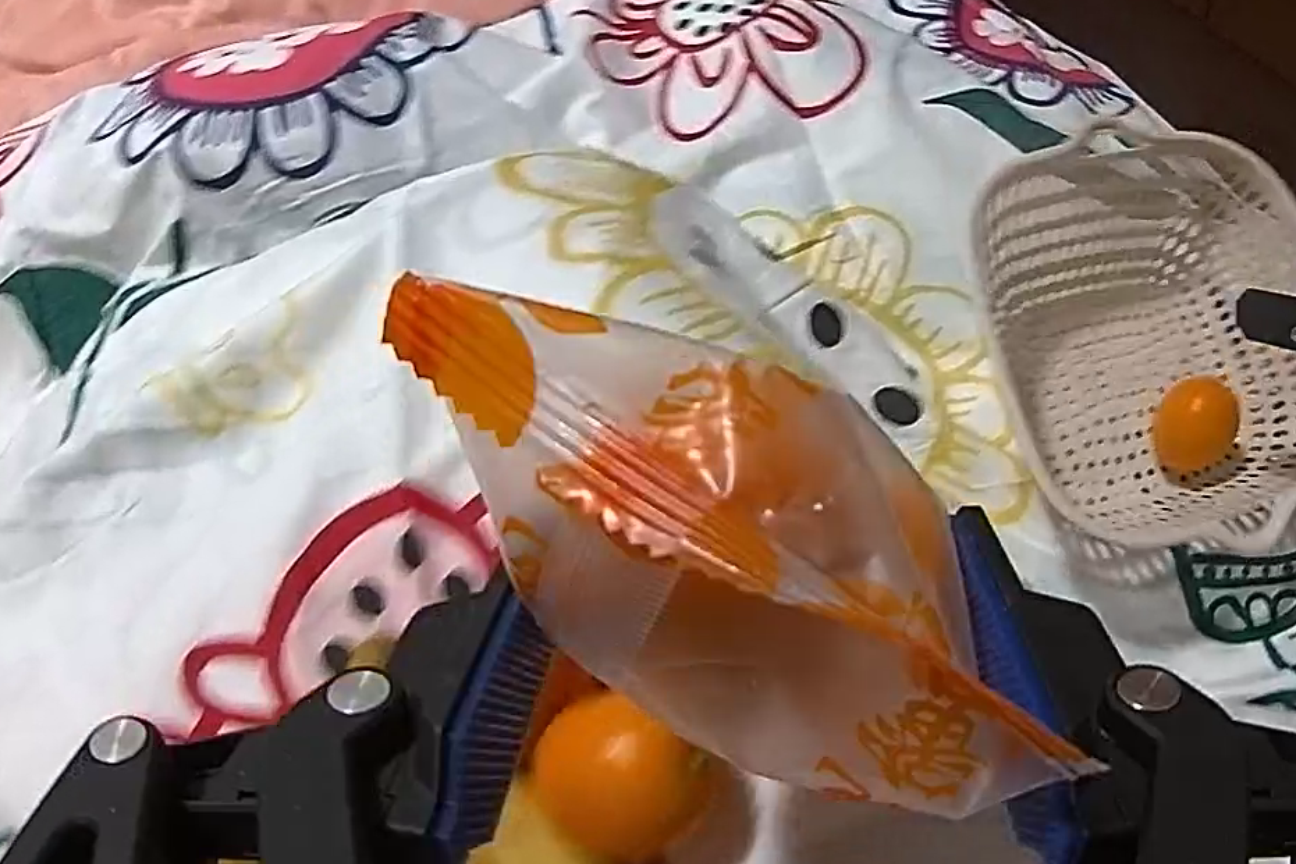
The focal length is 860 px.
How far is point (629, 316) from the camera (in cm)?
27.3
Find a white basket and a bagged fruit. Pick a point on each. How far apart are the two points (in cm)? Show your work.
White basket: at (1115, 263), depth ≈ 38.3 cm
Bagged fruit: at (705, 521), depth ≈ 7.9 cm
Difference across the image ≈ 18.6 cm
Depth difference = 38.3 - 7.9 = 30.4 cm
Straight-line distance = √(difference across the image² + depth difference²) = √(18.6² + 30.4²) = 35.6 cm
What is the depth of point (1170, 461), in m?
0.323
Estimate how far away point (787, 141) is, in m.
0.465
